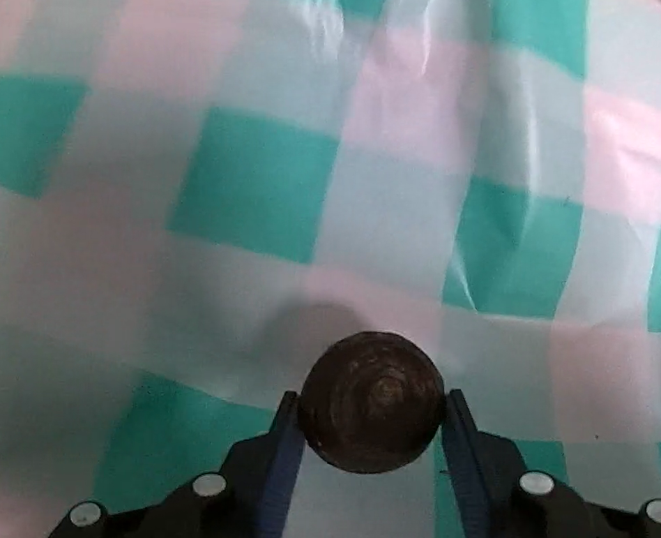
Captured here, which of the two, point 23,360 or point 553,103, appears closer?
point 23,360

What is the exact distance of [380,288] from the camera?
169 mm

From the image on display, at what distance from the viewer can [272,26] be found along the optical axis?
0.159 metres

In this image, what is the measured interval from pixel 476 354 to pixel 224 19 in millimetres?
176

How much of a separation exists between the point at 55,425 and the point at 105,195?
86 millimetres

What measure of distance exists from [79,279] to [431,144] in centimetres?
14.8

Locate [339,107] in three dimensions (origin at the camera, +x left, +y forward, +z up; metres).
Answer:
(-0.003, 0.170, 0.067)

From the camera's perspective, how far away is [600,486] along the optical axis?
127mm

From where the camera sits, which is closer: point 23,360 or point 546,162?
point 23,360

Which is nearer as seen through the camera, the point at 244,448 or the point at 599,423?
the point at 244,448

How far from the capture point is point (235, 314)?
155 mm

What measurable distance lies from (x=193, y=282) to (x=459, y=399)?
3.96 inches

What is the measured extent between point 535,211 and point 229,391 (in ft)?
0.462

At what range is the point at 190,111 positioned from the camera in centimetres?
16.0

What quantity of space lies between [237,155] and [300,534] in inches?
5.41

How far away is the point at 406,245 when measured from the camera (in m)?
0.173

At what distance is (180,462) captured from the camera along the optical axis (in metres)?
0.125

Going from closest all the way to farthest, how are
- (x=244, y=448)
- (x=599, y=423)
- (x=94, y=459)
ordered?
(x=244, y=448) → (x=94, y=459) → (x=599, y=423)

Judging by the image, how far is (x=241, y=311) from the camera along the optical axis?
0.155 metres

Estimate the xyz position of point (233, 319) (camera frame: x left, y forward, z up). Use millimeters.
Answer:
(35, 154, -18)

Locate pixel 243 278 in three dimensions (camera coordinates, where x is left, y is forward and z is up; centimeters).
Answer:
(3.2, 15.8, -0.3)

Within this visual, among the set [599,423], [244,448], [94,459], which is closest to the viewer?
[244,448]

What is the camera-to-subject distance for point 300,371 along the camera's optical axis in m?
0.155
